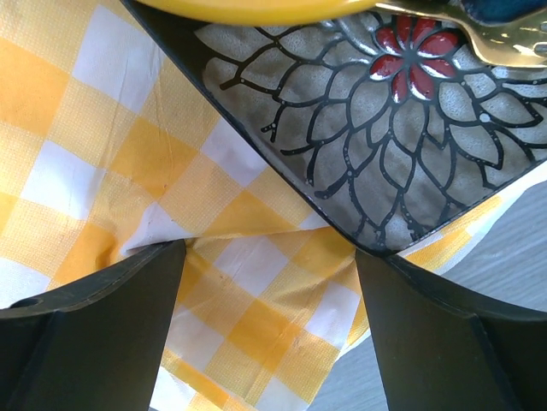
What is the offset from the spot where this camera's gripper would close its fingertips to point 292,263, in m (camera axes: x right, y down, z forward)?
(0.011, 0.007, -0.005)

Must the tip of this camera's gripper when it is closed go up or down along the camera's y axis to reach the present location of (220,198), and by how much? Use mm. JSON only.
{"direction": "up", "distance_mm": 21}

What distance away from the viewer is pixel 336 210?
0.407ft

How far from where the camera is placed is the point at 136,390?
100mm

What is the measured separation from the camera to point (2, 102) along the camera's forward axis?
117 millimetres

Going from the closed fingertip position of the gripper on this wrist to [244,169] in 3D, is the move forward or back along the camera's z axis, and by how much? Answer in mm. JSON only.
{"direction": "back", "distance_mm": 19}

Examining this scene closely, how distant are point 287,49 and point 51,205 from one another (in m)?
0.107

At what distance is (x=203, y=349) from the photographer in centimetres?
15.1

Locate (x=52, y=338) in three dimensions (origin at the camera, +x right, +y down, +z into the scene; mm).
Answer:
(-41, 25, 62)

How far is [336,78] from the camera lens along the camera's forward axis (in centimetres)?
11.3

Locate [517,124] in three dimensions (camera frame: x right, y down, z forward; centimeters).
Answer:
(8.4, -2.8, 11.5)

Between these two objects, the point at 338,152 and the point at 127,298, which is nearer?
the point at 127,298

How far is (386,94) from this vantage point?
11.5cm

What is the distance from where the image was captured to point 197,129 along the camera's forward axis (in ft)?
0.417

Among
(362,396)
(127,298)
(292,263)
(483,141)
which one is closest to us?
(127,298)

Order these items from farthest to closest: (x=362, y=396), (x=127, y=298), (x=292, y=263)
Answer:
(x=362, y=396)
(x=292, y=263)
(x=127, y=298)

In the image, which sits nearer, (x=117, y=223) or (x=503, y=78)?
(x=503, y=78)

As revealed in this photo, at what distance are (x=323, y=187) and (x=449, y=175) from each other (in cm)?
4.5

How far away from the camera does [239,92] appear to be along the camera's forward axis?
0.114 metres

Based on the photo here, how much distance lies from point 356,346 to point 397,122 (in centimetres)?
11.5

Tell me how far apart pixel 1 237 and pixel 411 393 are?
15.4cm

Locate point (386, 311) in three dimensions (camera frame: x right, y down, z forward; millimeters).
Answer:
(36, 35, 109)

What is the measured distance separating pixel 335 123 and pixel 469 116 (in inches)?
1.84

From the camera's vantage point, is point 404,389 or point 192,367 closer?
point 404,389

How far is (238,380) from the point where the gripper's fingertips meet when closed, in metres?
0.064

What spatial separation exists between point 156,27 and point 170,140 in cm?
3.9

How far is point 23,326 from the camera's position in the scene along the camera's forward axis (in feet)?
0.179
